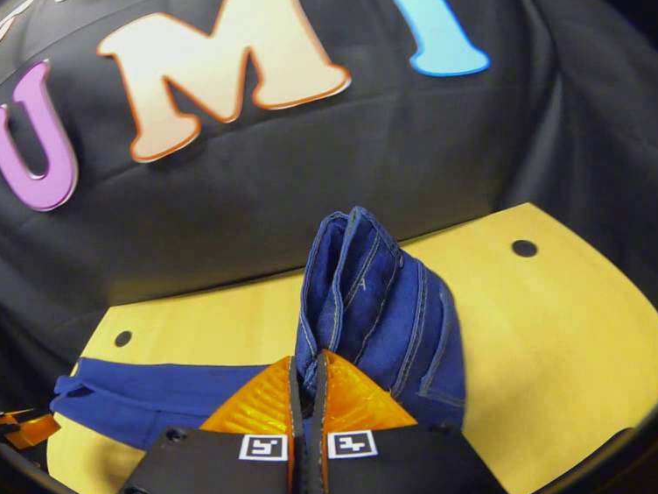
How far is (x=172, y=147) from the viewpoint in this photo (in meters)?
0.386

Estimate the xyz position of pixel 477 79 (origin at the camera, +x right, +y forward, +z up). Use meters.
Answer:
(0.294, 0.388, 0.352)

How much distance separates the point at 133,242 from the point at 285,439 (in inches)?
21.94

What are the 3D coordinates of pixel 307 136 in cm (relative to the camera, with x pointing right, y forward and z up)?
(-3.1, 41.8, 20.0)

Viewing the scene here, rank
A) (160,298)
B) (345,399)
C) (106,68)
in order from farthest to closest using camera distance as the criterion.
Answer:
1. (160,298)
2. (106,68)
3. (345,399)

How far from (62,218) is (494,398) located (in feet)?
2.664

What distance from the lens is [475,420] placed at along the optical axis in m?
0.234

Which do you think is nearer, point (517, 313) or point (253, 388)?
point (253, 388)

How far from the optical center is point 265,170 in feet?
1.443

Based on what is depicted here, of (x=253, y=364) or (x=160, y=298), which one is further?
(x=160, y=298)

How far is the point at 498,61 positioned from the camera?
36.4cm

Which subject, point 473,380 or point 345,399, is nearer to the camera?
point 345,399

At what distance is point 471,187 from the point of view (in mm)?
525

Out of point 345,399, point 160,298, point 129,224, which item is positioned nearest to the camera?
point 345,399

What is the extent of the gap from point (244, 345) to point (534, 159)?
792 mm

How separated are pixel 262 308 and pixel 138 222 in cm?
30.7

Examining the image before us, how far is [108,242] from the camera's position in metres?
0.449

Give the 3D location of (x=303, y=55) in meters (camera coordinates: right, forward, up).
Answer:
(-0.032, 0.344, 0.338)

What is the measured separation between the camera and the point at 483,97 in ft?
1.350

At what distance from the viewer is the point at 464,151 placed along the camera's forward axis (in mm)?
475

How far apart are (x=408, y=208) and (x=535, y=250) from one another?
0.287 m

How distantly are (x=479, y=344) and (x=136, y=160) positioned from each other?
0.629 meters

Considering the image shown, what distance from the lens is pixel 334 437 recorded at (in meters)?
0.068
